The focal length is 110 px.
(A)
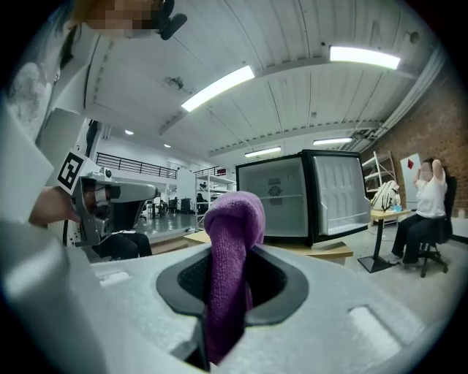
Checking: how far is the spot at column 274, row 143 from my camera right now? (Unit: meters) About 3.30m from the camera.
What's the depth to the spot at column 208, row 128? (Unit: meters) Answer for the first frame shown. About 2.62m.
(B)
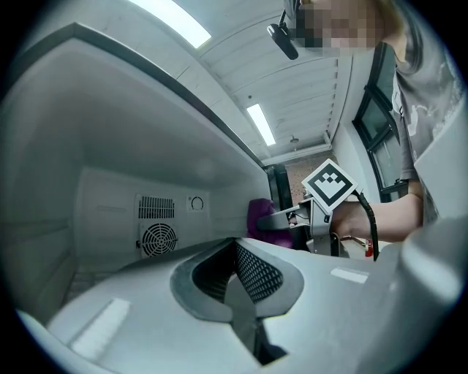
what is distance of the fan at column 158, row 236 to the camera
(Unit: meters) Maybe 0.21m.
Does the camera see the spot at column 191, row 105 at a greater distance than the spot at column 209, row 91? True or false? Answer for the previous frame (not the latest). true
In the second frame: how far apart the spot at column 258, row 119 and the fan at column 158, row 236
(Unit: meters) About 1.92m, straight-line.
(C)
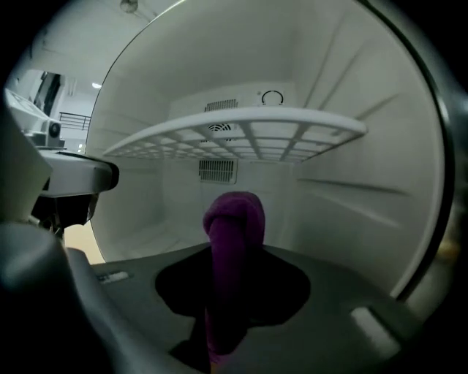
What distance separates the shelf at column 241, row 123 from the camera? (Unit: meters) About 0.06m from the camera.
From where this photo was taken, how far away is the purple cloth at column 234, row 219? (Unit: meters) Somewhere near 0.08m.
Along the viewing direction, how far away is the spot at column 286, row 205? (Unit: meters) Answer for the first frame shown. Its depth is about 0.72m.
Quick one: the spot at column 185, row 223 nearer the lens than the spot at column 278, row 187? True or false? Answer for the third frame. false
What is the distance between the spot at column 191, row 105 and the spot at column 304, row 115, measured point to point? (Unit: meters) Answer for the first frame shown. They're about 2.41m apart.
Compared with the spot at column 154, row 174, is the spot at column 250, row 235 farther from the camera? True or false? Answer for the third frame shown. false
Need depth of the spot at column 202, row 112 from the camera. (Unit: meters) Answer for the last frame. I'd estimate 0.24m.
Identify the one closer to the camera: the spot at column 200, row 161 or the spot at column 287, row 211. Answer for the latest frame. The closer one is the spot at column 287, row 211.
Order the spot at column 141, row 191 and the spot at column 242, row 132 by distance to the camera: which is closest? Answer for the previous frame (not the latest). The spot at column 141, row 191, by the look of it.
